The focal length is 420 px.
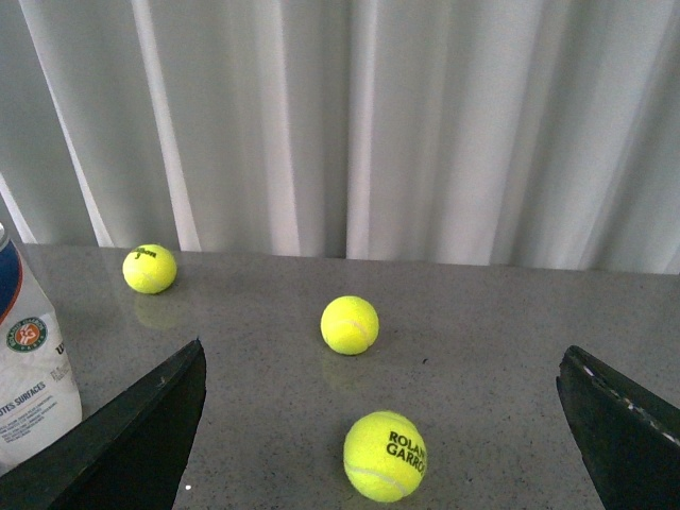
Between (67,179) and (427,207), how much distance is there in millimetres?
581

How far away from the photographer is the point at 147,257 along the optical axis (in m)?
0.57

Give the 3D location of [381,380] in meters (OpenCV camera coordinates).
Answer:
(0.045, 0.132, 0.461)

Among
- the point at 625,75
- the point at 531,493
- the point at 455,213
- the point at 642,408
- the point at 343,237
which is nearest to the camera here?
the point at 642,408

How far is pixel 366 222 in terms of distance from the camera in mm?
657

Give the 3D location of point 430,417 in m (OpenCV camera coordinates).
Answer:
(0.090, 0.156, 0.420)

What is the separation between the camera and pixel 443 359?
49.1 cm

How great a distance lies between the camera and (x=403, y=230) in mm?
684

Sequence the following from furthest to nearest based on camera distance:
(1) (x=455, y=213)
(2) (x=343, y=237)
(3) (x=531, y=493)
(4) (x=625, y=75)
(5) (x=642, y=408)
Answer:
(2) (x=343, y=237), (1) (x=455, y=213), (4) (x=625, y=75), (3) (x=531, y=493), (5) (x=642, y=408)

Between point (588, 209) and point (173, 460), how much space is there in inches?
26.83

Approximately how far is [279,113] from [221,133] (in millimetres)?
104

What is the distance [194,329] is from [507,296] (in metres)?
0.43

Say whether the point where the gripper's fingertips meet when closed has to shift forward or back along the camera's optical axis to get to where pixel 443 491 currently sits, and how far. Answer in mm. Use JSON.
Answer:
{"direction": "forward", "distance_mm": 252}

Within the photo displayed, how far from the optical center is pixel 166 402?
80 mm

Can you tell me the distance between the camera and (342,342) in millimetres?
471

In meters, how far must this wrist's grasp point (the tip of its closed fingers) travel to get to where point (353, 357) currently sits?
0.40

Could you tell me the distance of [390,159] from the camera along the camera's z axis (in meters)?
0.61

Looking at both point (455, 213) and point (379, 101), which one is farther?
point (455, 213)

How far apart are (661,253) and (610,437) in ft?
2.41

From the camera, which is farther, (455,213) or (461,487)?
(455,213)

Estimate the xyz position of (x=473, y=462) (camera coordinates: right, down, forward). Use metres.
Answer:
(0.119, 0.182, 0.376)

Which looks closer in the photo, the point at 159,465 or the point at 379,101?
the point at 159,465

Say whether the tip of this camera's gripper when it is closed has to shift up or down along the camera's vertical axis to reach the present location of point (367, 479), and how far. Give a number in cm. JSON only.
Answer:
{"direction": "down", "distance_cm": 14.3}

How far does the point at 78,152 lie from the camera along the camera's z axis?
1.995ft

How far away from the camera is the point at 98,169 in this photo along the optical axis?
63.6cm

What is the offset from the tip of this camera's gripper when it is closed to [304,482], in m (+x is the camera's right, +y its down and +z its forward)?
(-0.039, 0.167, 0.258)

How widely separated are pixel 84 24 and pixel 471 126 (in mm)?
527
